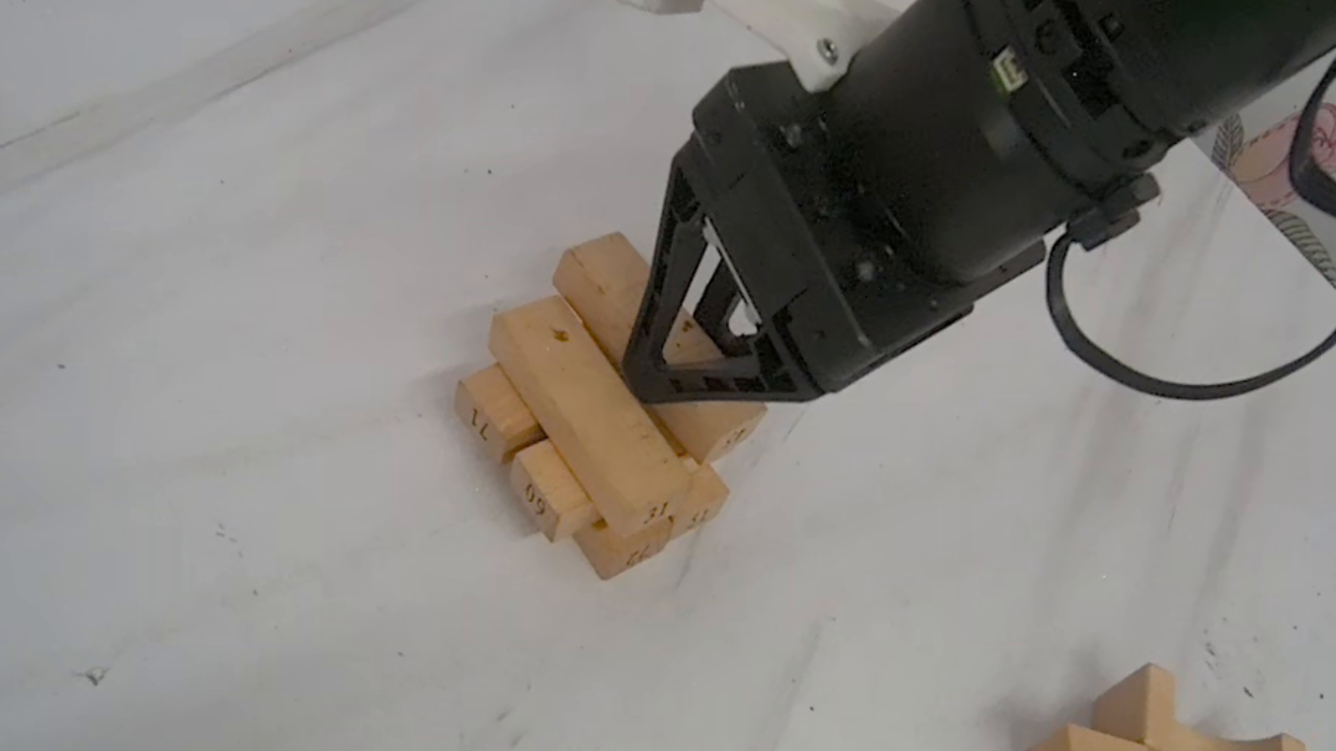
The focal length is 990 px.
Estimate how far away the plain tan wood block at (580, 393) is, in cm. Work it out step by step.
Actual span ≈ 7.8 cm
Edges: (521, 307), (667, 521)
Span in pixels = √((667 − 521)² + (521 − 307)²) = 259 px
Distance from the camera = focal length × actual span / span in pixels = 990 × 7.8 / 259 = 29.8 cm
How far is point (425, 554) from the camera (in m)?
0.303
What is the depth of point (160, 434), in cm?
29.8
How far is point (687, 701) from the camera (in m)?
0.304
